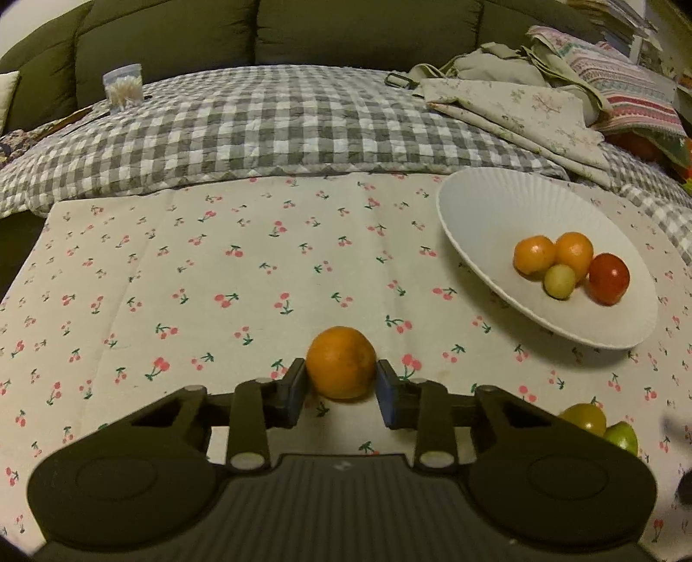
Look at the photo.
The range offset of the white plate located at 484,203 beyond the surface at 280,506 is 214 mm.
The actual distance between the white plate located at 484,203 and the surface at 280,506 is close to 280 mm.
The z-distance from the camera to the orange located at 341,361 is 141 mm.
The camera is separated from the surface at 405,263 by 238 mm.
